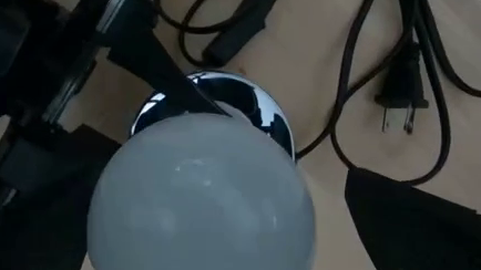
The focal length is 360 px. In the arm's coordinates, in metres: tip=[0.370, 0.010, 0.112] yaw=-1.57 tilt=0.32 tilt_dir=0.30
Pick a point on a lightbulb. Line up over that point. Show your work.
Lightbulb: pixel (202, 222)
Going straight down, the gripper lands at: (225, 176)
Error right in the picture ≈ -0.005 m
Error up in the picture ≈ -0.006 m
Picture right, in the arm's axes = (cos(yaw), sin(yaw)) = (cos(-1.57), sin(-1.57)) = (0.001, -1.000)
Picture up, in the arm's axes = (-sin(yaw), cos(yaw)) = (1.000, 0.001)
Move = error right * picture right + error up * picture up = -0.005 * (0.001, -1.000) + (-0.006) * (1.000, 0.001) = (-0.006, 0.005) m
New position = tip + move = (0.370, 0.010) + (-0.006, 0.005) = (0.364, 0.015) m
Length of the move = sqrt((-0.006)^2 + 0.005^2) = 0.008 m
Lined up before moving (within 0.02 m)? 0.008 < 0.02, so yes
